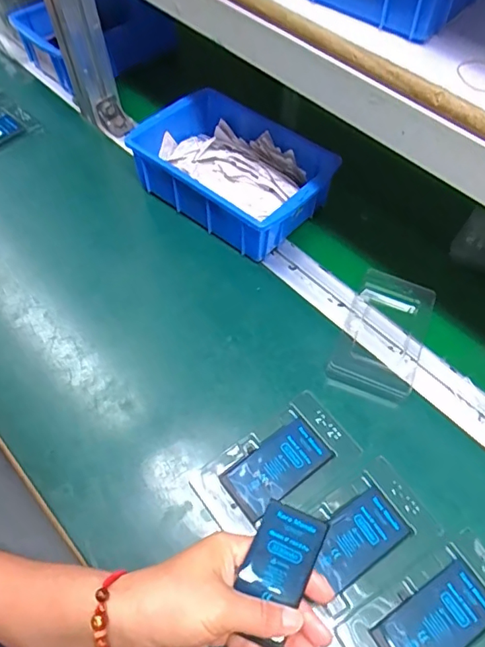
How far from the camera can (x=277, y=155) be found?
560 millimetres

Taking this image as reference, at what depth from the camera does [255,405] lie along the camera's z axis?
1.457 ft

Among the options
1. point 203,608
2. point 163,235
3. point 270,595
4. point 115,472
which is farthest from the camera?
point 163,235

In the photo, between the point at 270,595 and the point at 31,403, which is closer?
the point at 270,595

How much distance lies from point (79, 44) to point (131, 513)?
52.5 cm

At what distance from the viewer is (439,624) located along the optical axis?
35.4cm

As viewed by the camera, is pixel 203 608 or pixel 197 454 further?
pixel 197 454

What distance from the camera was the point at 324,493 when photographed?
0.404 m

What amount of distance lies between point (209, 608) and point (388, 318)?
30.6 cm

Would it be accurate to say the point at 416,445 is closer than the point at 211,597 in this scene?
No

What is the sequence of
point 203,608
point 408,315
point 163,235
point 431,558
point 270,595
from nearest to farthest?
point 203,608 < point 270,595 < point 431,558 < point 408,315 < point 163,235

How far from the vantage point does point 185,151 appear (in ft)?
1.910

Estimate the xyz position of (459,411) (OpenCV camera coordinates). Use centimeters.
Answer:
(19.0, 7.7, 44.1)

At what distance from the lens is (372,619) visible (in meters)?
0.356

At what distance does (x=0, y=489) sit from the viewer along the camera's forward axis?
48.82 inches

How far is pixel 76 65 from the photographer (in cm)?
62.5

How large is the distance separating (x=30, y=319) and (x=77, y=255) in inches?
3.37

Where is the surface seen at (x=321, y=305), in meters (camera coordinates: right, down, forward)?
(0.079, -0.018, 0.504)

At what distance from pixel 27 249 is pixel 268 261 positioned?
263mm

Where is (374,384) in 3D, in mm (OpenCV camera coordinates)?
(118, 54, 447)

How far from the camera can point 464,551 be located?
37.6 cm

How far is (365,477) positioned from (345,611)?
9.8 cm

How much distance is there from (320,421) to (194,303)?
17.0 centimetres
